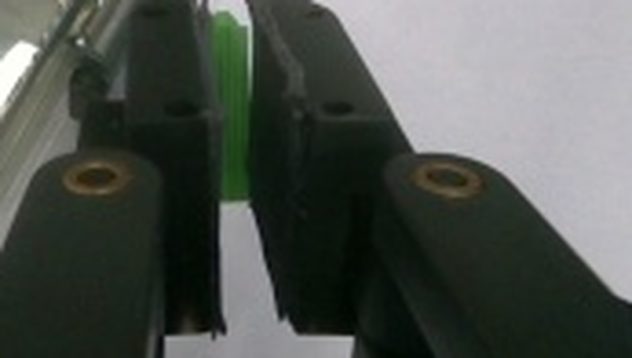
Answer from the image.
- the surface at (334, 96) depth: 89 millimeters.
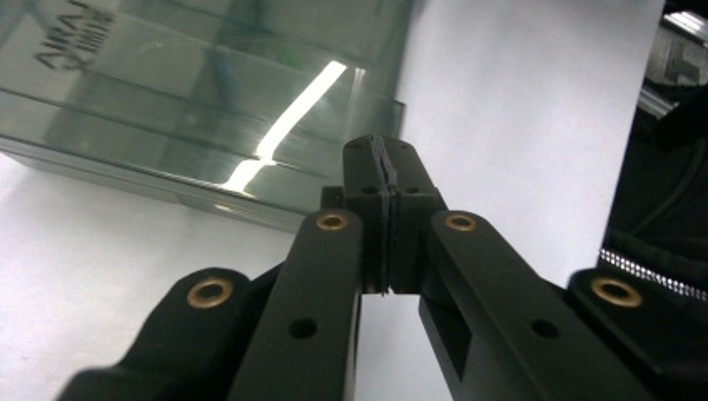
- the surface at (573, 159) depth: 193 millimeters.
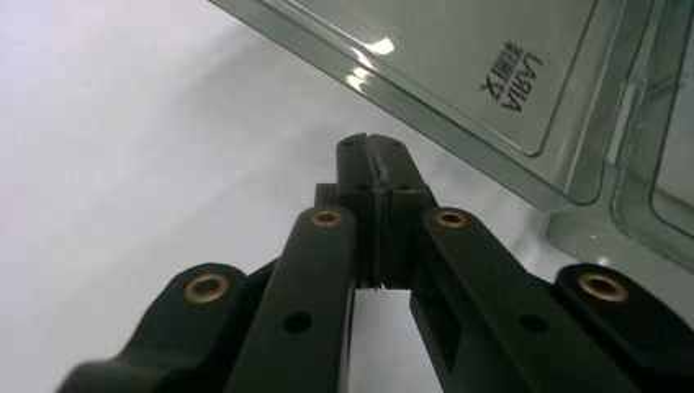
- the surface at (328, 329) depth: 52 millimeters.
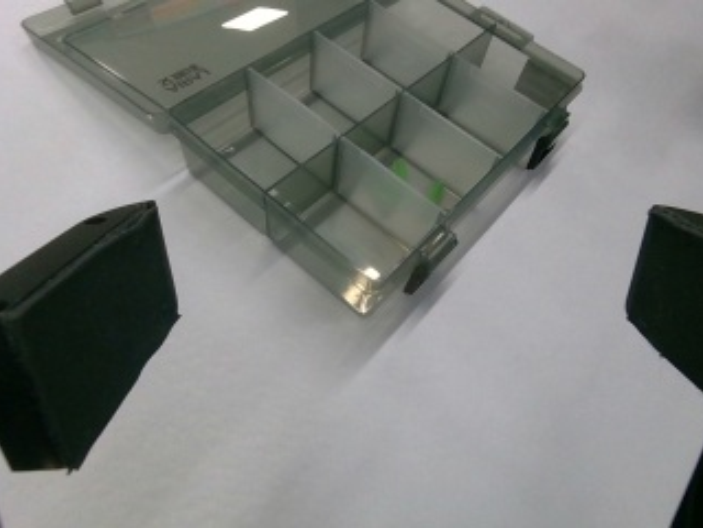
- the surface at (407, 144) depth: 269 millimeters.
